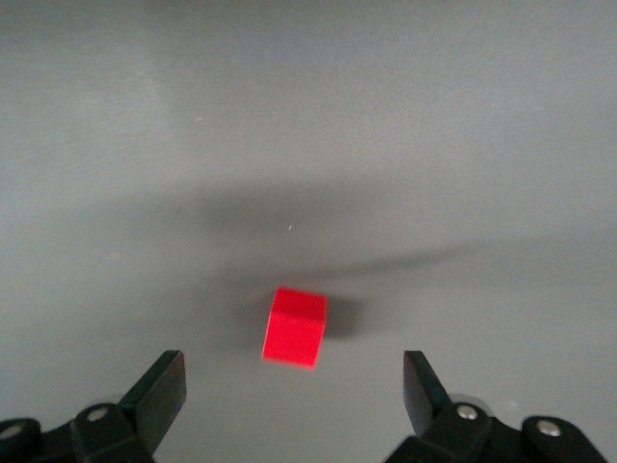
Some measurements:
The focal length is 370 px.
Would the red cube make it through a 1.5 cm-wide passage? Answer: no
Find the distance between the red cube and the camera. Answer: 22.8 cm
